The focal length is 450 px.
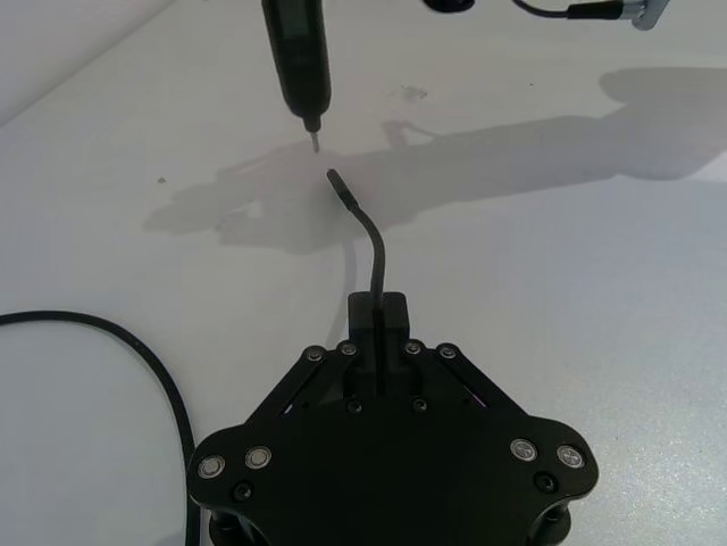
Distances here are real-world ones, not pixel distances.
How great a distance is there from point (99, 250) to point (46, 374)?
0.088 meters

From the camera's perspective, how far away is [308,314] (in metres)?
0.266

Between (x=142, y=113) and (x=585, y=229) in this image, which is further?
(x=142, y=113)

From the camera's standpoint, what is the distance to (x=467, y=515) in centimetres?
8.8

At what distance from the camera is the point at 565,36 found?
0.438m

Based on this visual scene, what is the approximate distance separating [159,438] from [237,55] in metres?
0.379

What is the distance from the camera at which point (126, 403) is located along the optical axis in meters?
0.240

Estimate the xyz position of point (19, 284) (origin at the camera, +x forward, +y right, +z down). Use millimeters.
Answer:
(289, -225, 12)

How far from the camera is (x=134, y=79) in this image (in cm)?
44.0

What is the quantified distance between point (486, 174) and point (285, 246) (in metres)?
0.154

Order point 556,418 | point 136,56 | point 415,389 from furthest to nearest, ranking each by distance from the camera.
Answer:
1. point 136,56
2. point 556,418
3. point 415,389

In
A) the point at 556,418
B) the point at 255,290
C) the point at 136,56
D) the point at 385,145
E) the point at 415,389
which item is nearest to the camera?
the point at 415,389

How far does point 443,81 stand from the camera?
0.402 m

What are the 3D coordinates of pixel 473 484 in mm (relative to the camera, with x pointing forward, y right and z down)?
(95, 23, 46)

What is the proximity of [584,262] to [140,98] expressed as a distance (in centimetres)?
40.6

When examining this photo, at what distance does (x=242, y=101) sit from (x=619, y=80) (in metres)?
0.335

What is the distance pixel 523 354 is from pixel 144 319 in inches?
8.73

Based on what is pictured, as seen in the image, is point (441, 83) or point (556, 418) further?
point (441, 83)

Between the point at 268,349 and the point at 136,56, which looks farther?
the point at 136,56

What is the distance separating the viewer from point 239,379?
24.4 centimetres

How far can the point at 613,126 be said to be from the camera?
35.1 cm

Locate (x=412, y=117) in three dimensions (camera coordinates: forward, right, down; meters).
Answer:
(0.372, 0.040, -0.123)

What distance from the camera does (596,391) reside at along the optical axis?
228 mm
